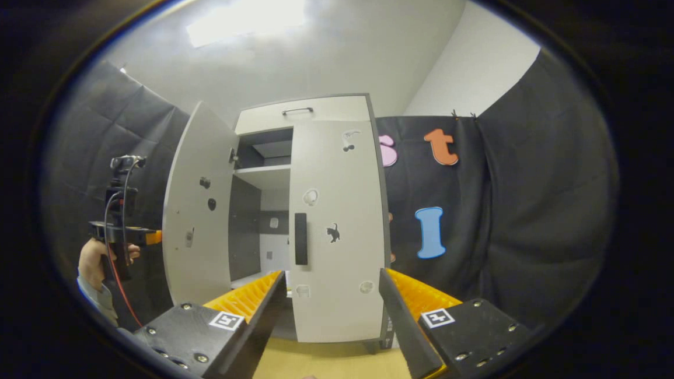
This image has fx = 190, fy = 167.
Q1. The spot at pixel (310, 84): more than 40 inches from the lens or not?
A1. Yes.

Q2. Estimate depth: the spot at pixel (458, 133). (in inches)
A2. 40.4 inches or so.

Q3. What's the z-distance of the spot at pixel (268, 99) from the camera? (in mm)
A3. Close to 2104 millimetres.

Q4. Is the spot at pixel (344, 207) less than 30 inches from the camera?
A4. Yes.

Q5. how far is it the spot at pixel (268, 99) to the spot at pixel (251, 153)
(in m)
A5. Best guess: 1.870 metres.

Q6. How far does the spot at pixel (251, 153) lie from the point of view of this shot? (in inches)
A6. The spot at pixel (251, 153) sits about 29.5 inches away.

